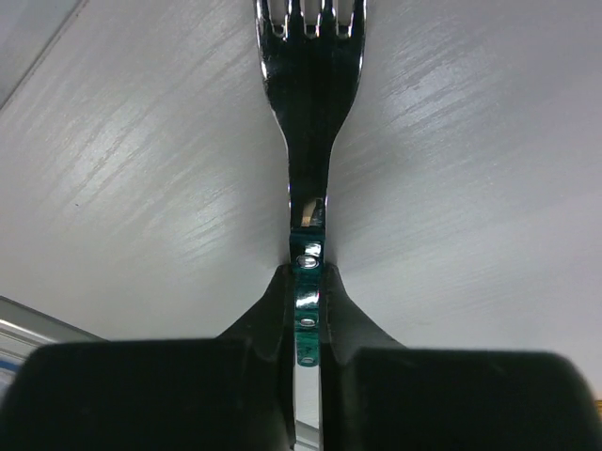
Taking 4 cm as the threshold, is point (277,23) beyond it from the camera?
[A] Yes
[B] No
A
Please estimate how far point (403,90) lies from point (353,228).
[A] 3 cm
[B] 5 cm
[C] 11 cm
B
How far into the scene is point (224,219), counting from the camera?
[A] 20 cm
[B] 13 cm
B
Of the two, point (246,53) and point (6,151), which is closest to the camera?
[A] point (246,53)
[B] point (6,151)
A
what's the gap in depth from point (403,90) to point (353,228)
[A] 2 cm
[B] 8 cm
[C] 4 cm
C
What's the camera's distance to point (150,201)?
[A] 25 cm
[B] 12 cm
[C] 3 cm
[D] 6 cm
B
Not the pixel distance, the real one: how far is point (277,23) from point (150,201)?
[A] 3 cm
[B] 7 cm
B
